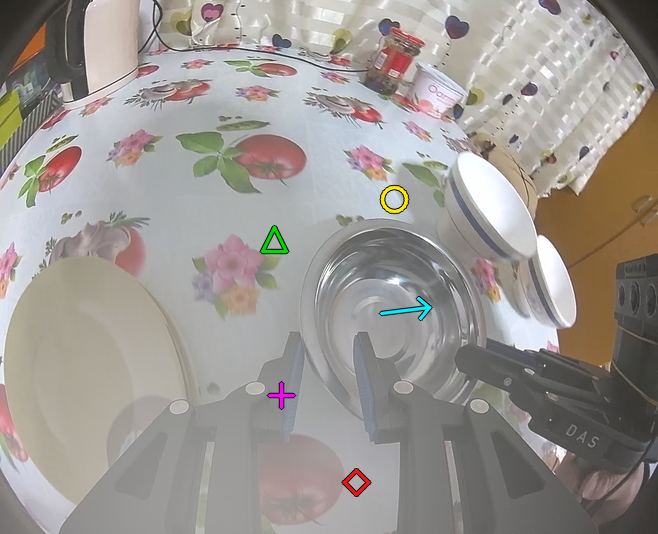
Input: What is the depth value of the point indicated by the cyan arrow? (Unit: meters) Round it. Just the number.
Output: 0.17
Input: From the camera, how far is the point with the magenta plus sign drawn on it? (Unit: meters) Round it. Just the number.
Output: 0.07
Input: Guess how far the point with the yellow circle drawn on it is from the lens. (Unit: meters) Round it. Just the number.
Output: 0.23
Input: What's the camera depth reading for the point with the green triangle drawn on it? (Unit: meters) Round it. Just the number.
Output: 0.17
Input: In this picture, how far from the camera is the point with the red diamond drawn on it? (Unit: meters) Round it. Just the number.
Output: 0.12
